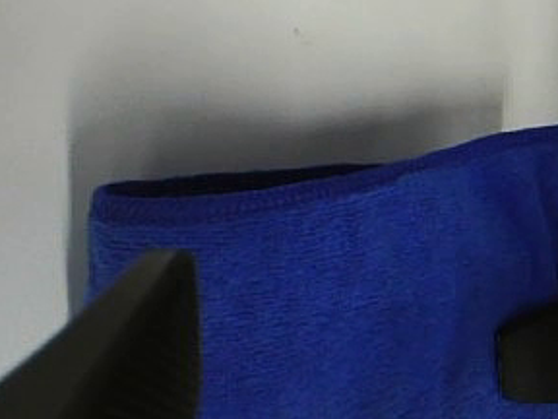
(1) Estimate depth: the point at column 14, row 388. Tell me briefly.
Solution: About 9.1cm from the camera.
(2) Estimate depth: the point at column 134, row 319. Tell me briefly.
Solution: About 10.1cm from the camera.
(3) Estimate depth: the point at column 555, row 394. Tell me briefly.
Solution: About 28.3cm from the camera.
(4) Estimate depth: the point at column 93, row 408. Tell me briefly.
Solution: About 8.9cm from the camera.
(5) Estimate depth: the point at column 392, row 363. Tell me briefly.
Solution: About 27.2cm from the camera.
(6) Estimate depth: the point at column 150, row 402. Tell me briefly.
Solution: About 10.5cm from the camera.
